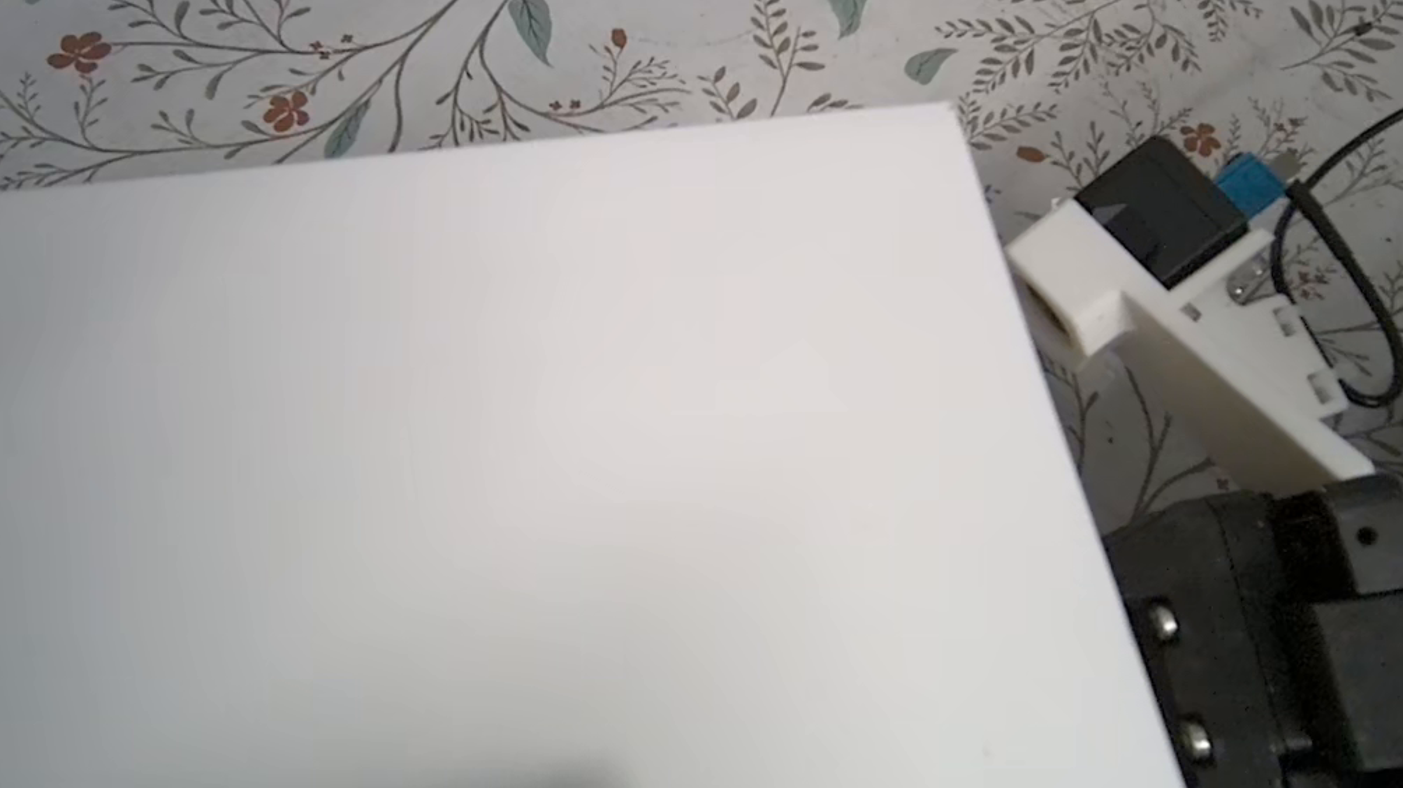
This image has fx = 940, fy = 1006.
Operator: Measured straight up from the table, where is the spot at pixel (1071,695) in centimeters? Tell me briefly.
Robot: It's 15 centimeters up.
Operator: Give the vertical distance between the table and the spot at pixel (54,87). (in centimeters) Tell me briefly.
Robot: Its height is 0 centimeters.
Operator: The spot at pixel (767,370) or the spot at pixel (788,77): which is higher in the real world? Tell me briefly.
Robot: The spot at pixel (767,370) is higher.
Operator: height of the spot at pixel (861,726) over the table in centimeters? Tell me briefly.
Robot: Its height is 15 centimeters.
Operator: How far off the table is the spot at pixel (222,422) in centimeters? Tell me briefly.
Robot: It's 15 centimeters up.
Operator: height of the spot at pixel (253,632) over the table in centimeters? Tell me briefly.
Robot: Its height is 15 centimeters.
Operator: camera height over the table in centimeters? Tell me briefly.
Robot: The camera is at 26 centimeters.
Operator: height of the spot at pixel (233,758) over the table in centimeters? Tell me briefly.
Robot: It's 15 centimeters up.
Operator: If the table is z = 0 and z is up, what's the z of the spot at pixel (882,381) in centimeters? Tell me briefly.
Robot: It's 15 centimeters up.
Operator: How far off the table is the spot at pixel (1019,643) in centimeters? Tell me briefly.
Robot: It's 15 centimeters up.
